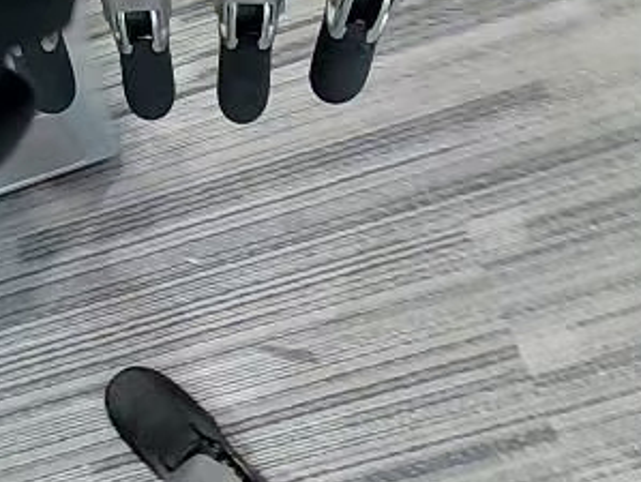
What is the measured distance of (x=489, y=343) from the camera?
1.864 feet

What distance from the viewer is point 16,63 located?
124 millimetres

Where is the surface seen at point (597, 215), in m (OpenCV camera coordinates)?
(0.221, -0.019, 0.608)

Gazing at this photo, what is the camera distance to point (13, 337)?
1.782 feet

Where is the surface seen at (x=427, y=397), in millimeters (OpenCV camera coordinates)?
(83, 125, 552)

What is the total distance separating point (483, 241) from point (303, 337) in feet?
0.559

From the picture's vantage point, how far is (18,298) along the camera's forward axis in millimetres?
555

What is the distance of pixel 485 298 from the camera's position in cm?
58.0

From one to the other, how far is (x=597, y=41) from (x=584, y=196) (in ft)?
0.489

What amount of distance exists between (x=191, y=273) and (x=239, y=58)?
404 mm

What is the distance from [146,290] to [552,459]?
0.346 meters

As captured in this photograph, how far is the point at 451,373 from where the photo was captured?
1.834ft

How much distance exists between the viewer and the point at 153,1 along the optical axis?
0.519ft

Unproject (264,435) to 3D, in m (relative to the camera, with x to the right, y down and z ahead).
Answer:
(-0.044, 0.157, 0.532)

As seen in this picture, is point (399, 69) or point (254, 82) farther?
point (399, 69)

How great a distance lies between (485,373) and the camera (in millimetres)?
561

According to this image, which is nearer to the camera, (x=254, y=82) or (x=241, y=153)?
(x=254, y=82)

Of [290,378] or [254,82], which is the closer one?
[254,82]

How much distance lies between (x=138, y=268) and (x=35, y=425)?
0.522 feet

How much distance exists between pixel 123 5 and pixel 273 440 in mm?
434

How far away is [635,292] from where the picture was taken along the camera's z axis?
590 millimetres
